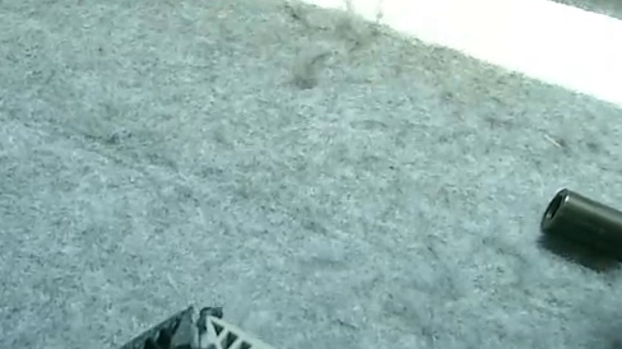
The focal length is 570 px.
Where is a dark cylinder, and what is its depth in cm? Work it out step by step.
Location: (579, 219)
Edge pixels: (586, 244), (600, 204)
Size in pixels = √((600 - 586)² + (244 - 204)²) = 42 px
Actual size ≈ 1.7 cm
Distance from the camera = focal length · actual size / size in pixels = 570 · 1.7 / 42 = 23.1 cm
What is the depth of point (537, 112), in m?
0.27
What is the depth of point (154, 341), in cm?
11.8
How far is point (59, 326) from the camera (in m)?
0.21
